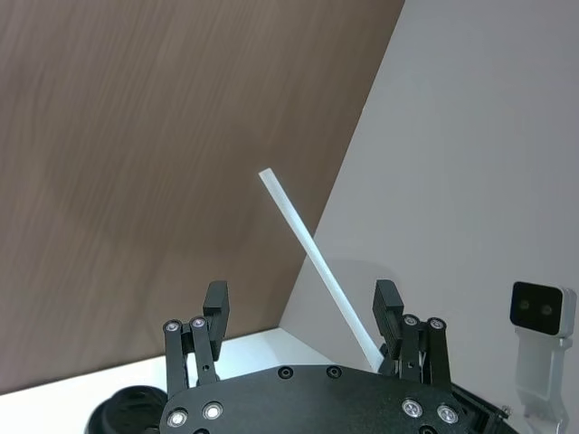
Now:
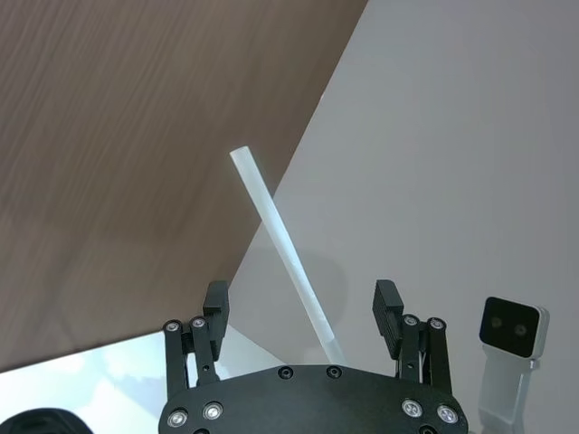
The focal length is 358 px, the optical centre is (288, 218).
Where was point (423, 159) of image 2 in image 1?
[465, 162]
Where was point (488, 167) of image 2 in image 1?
[533, 163]
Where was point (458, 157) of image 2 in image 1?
[500, 157]
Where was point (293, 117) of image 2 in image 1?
[335, 137]
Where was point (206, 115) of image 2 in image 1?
[254, 144]
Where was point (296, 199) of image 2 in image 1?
[344, 212]
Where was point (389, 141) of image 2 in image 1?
[429, 148]
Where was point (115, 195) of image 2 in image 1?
[184, 219]
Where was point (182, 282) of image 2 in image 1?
[245, 294]
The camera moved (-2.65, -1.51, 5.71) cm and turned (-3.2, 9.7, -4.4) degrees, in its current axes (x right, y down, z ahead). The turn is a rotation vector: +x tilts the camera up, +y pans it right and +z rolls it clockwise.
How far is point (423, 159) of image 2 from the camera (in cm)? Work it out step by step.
In image 1: (465, 162)
Lens distortion: small
With the camera's turn undone = (465, 162) rotated by (3.2, -9.7, 4.4) degrees = (400, 156)
Shift in x = 400 - 423 = -23 px
Pixels from centre = 400 - 288 = 112 px
Depth = (focal length * move right - pixels from centre * move ahead) / shift = (358 * (-2.65) - 112 * 5.71) / (-23) = (-948.7 - 639.52) / (-23) = -1588.22 / (-23) = 69.1 cm
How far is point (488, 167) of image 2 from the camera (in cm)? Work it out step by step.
In image 1: (533, 163)
Lens distortion: small
With the camera's turn undone = (533, 163) rotated by (3.2, -9.7, 4.4) degrees = (458, 164)
Shift in x = 458 - 488 = -30 px
Pixels from centre = 458 - 288 = 170 px
Depth = (focal length * move right - pixels from centre * move ahead) / shift = (358 * (-2.65) - 170 * 5.71) / (-30) = (-948.7 - 970.7) / (-30) = -1919.4 / (-30) = 64.0 cm
